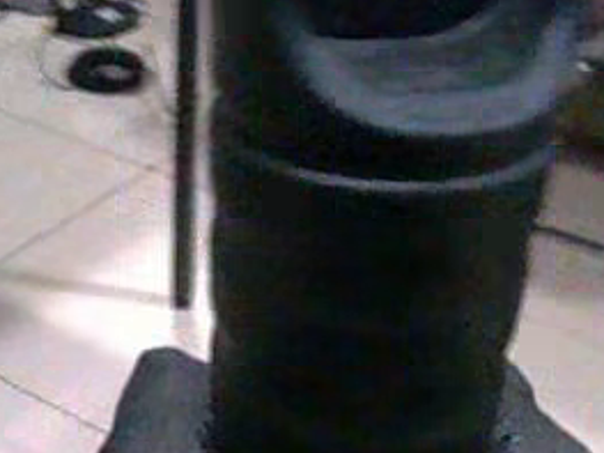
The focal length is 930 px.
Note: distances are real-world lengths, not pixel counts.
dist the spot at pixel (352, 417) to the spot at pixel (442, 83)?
Somewhere around 0.9 in.
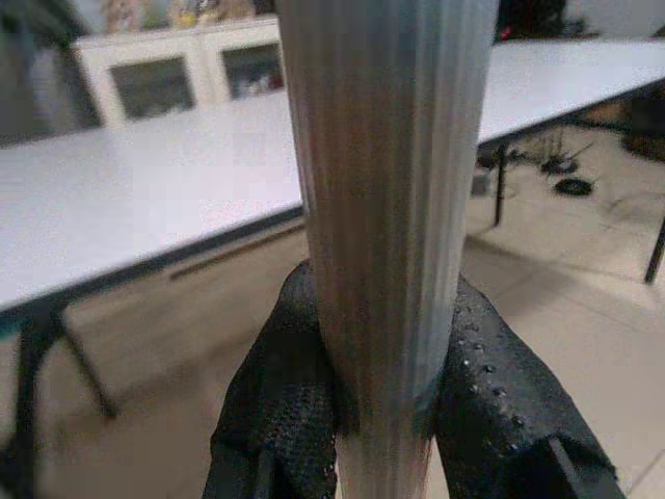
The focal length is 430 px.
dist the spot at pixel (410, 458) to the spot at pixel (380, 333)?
Somewhere around 1.4 in.
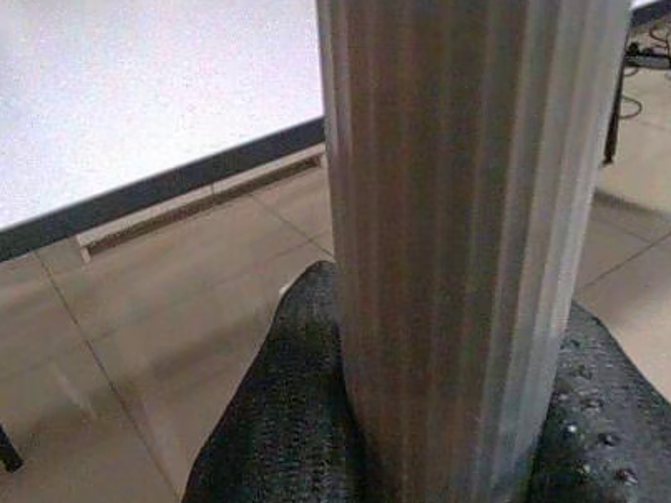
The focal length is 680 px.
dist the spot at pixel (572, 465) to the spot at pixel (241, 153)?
Somewhere around 14.6 in.
